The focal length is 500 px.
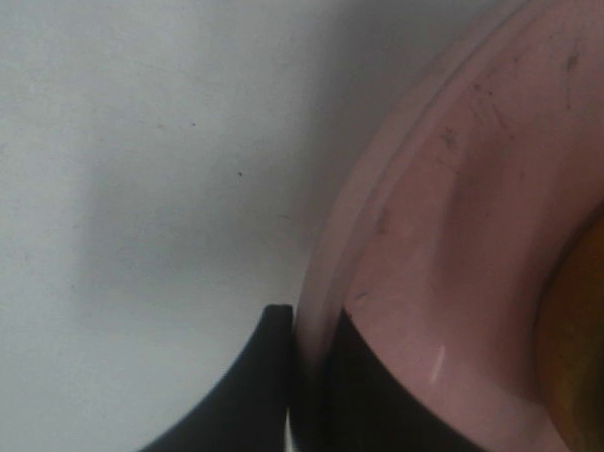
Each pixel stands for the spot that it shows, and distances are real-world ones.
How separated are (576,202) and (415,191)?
50 mm

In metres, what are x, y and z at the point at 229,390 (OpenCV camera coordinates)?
(-0.011, 0.026, 0.080)

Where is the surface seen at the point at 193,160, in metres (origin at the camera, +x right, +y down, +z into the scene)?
(-0.028, -0.017, 0.129)

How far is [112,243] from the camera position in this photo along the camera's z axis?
0.13 metres

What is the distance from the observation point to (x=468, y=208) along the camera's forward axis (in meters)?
0.12

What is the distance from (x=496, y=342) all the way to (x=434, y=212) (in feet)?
0.16

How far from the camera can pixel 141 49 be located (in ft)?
0.39

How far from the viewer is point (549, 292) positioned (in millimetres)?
140

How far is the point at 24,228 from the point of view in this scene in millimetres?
127

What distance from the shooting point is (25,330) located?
13.6 cm

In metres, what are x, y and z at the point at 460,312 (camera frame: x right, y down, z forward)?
(0.042, 0.023, 0.133)

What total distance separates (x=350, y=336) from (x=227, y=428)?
0.04 meters

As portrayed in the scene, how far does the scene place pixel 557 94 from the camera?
11.7 centimetres

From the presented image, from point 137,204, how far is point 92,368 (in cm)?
5.0

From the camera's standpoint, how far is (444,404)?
0.453ft

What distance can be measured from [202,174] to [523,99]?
0.08 meters

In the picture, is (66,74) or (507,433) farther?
(507,433)

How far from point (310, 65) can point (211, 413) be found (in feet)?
0.29

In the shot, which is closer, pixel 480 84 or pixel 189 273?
pixel 480 84

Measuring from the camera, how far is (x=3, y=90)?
115mm
